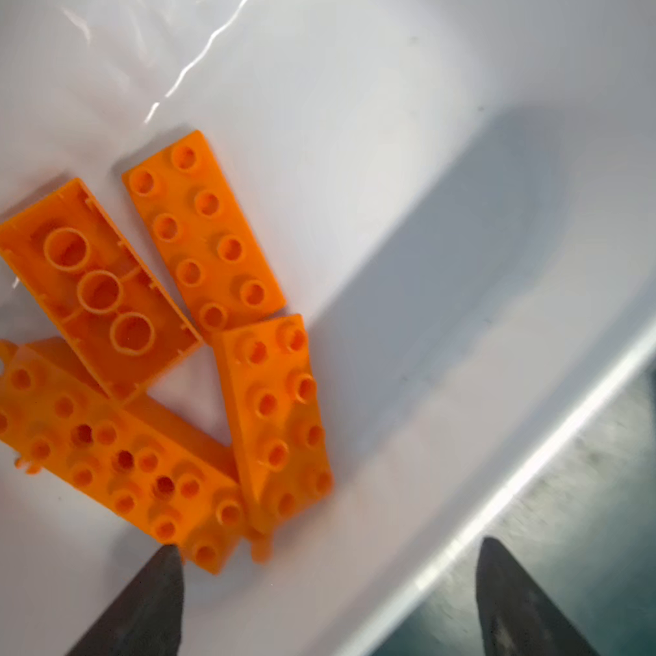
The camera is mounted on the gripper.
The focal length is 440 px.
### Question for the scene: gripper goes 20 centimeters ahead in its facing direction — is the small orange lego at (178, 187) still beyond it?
No

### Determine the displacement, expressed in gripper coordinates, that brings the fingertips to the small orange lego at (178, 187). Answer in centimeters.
5.0 centimeters to the left, 5.2 centimeters up and 8.3 centimeters forward.

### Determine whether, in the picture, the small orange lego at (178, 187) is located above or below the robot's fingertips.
Above.

